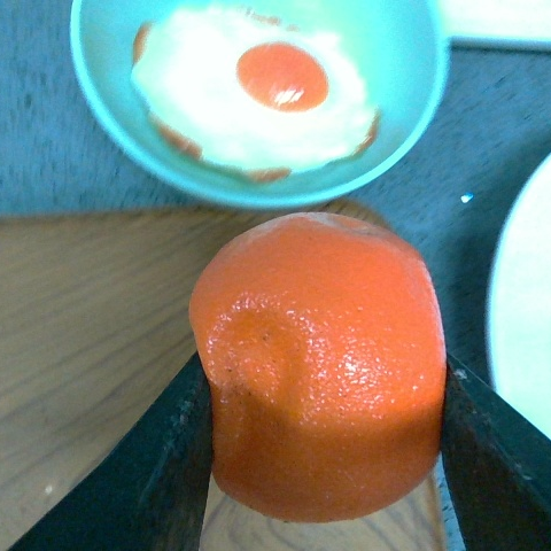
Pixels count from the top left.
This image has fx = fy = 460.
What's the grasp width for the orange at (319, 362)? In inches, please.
1.9 in
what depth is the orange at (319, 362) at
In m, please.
0.083 m
